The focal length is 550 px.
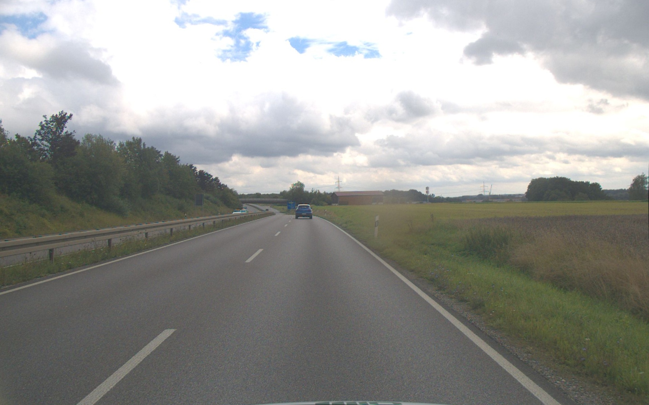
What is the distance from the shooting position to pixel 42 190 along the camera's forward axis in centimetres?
4600

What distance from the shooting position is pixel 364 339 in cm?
617

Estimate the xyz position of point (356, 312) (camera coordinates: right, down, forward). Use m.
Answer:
(0.38, 1.54, 7.74)

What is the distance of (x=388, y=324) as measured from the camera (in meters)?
6.96

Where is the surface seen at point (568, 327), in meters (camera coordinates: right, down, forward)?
(2.91, 1.49, 6.66)

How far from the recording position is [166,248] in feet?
63.1

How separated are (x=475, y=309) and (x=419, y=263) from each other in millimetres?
5221

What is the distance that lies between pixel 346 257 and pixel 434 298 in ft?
22.8

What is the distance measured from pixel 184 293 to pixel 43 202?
44.0 m

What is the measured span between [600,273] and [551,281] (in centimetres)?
126

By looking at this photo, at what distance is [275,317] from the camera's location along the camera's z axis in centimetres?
740

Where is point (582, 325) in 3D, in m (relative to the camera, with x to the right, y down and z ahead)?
(3.08, 1.47, 6.65)

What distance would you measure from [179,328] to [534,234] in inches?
523

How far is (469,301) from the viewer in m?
8.61

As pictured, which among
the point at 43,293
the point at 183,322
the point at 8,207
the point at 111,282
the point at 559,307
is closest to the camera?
the point at 183,322

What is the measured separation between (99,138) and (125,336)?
2196 inches

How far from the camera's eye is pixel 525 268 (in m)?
14.2

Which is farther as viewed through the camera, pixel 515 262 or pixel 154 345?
pixel 515 262

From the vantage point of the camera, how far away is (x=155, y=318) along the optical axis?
7.32 meters

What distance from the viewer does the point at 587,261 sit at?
1153 cm

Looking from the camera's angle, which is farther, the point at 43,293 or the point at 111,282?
the point at 111,282

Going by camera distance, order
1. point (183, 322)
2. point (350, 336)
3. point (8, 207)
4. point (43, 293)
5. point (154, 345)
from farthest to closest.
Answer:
point (8, 207), point (43, 293), point (183, 322), point (350, 336), point (154, 345)

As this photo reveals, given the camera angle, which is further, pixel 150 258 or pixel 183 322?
pixel 150 258
